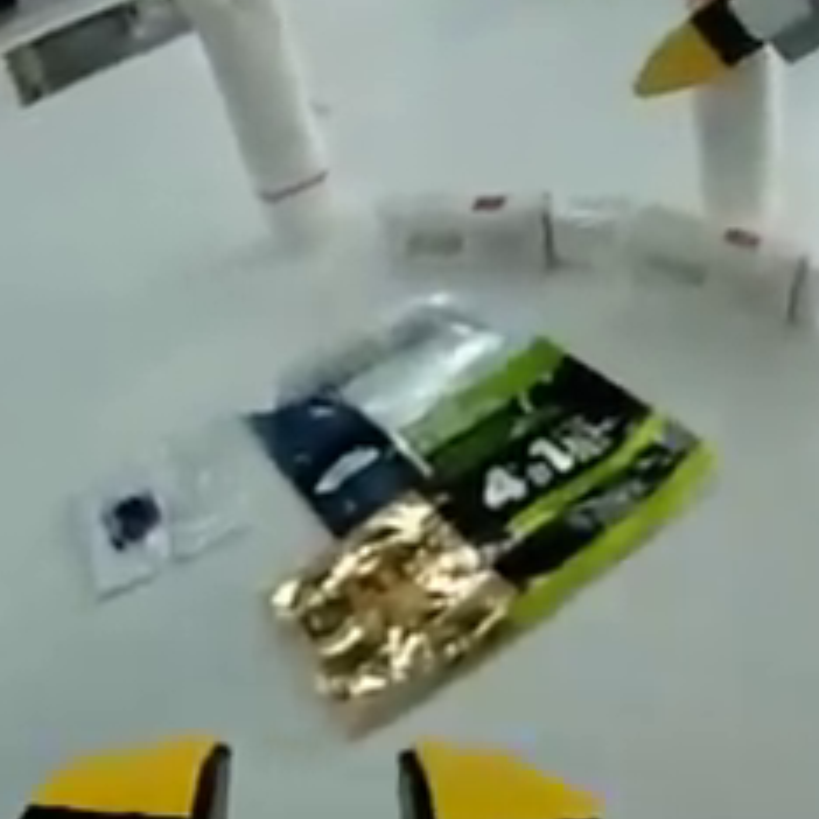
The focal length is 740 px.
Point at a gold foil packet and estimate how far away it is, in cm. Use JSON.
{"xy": [404, 600], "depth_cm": 22.2}
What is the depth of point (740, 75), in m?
0.262
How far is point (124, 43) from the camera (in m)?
2.867
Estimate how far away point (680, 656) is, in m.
0.186
